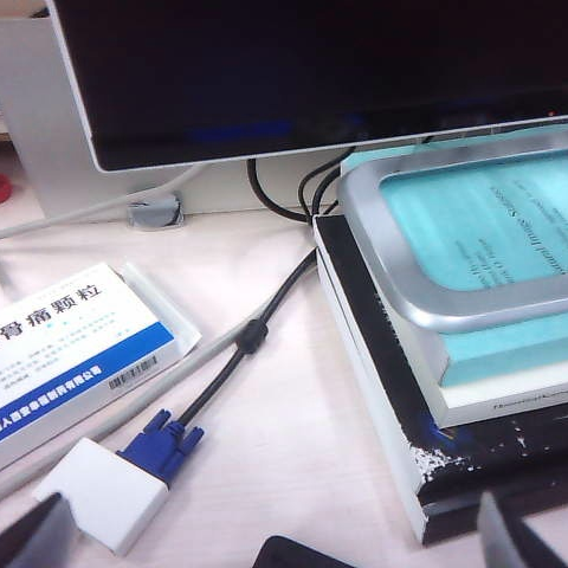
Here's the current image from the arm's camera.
The depth at the blue VGA plug at x=159, y=445 is 0.307 metres.
To grasp the blue VGA plug at x=159, y=445, the jaws have to slide left.
Distance from the fingertips to the blue-and-white medicine box at x=38, y=373: 0.289 metres.
